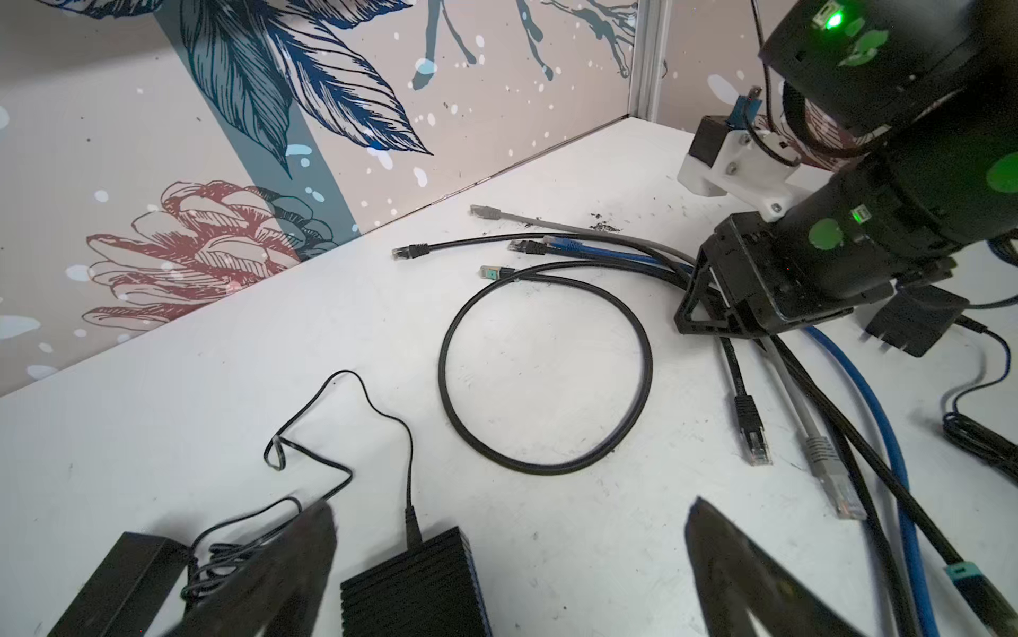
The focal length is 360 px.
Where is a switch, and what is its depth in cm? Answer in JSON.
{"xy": [410, 584], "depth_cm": 18.2}
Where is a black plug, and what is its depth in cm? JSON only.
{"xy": [752, 436], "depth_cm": 22.8}
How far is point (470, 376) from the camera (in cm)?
30.1
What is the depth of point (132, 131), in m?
0.357
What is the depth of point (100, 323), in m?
0.407
